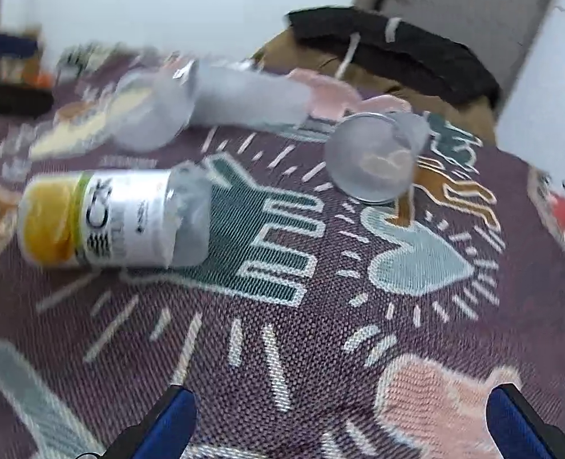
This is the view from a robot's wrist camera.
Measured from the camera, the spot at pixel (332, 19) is 68.8 cm away.
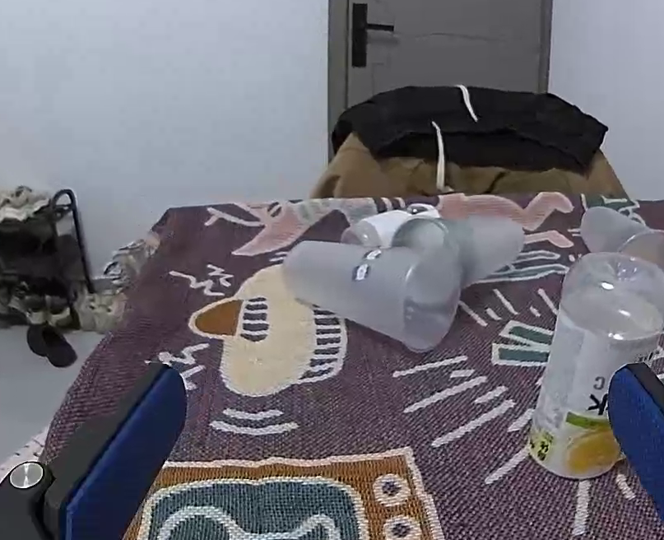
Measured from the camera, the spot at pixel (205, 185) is 190.1 cm away.
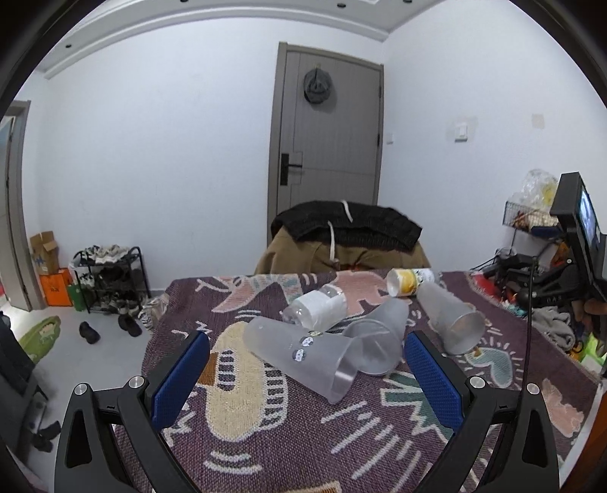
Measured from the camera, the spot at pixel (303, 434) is 20.8 cm away.
